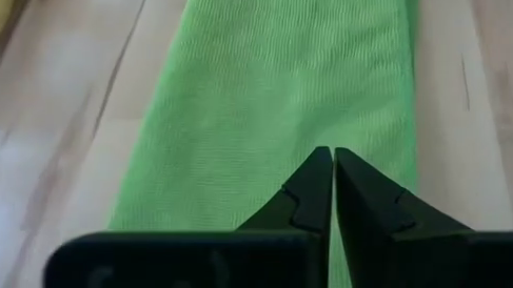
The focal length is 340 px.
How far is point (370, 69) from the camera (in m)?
0.192
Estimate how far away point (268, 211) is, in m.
0.065
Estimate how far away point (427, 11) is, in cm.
21.7
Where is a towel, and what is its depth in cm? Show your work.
Position in the image: (284, 82)
Opposite edges: (163, 68), (412, 73)
Size in the image = √((412 − 163)² + (73 − 68)²) = 249 px
Real size ≈ 14.4 cm
Distance = focal length × real size ÷ size in the image = 340 × 14.4 ÷ 249 = 19.7 cm
